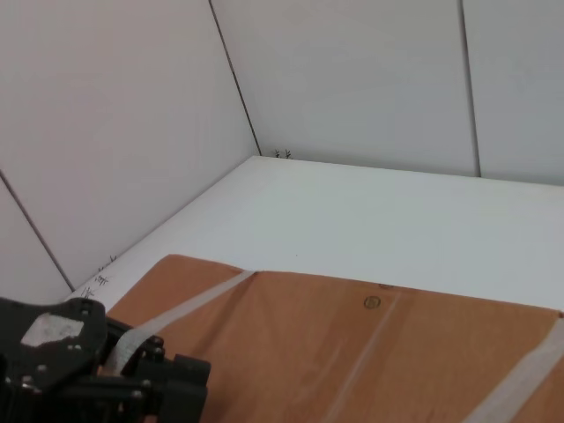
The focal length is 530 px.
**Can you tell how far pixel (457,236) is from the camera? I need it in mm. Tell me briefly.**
Measured from the camera, pixel (457,236) is 626 mm away.

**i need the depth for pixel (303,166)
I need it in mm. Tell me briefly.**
Measured from the camera, pixel (303,166) is 923 mm away.

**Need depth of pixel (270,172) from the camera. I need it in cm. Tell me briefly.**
Along the camera's viewing axis, pixel (270,172) is 93.6 cm out.

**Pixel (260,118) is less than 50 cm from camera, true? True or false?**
false

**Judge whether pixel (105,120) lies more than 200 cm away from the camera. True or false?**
false

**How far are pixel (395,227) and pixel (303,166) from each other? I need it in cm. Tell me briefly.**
The straight-line distance between pixel (395,227) and pixel (303,166) is 28.5 cm.

